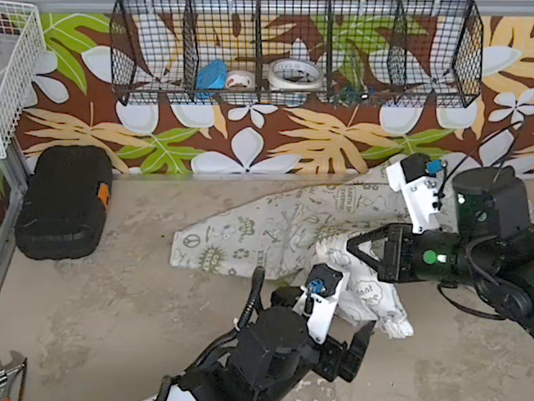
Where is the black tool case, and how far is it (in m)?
(67, 195), 1.124 m
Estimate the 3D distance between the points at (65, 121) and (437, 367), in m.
0.823
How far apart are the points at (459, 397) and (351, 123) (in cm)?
54.8
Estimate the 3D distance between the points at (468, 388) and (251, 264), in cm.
41.0
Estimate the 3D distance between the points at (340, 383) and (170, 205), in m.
0.496
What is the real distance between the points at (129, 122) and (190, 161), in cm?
14.8
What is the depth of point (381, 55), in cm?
101.1
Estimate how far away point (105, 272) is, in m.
1.085
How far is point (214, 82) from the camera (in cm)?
94.1
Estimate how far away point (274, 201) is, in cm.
114.3
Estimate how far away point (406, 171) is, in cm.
69.1
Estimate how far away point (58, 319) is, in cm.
102.6
